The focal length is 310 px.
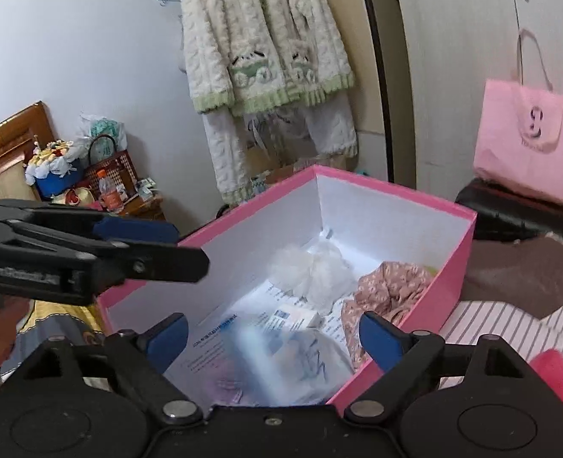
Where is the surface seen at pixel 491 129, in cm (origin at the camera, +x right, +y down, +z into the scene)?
(51.5, -25.1, 63.2)

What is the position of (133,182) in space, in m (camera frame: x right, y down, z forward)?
(-0.587, -0.191, 1.170)

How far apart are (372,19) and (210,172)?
115.6cm

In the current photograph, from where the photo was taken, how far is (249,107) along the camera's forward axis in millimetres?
917

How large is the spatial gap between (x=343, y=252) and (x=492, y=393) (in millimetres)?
345

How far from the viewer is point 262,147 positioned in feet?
4.946

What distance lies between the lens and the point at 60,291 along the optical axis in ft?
0.323

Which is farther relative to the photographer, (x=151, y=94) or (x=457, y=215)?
(x=151, y=94)

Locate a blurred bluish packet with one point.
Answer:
(302, 362)

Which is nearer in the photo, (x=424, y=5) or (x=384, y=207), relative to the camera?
(x=384, y=207)

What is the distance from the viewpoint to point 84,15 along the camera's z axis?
93.7cm

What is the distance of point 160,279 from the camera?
0.142 metres

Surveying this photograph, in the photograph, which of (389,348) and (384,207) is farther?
(384,207)

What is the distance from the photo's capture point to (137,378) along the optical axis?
0.212ft

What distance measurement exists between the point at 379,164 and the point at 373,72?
1.213 ft

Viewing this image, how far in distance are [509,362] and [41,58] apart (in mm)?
1555

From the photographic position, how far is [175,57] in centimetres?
126.6

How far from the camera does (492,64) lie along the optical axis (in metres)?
0.616
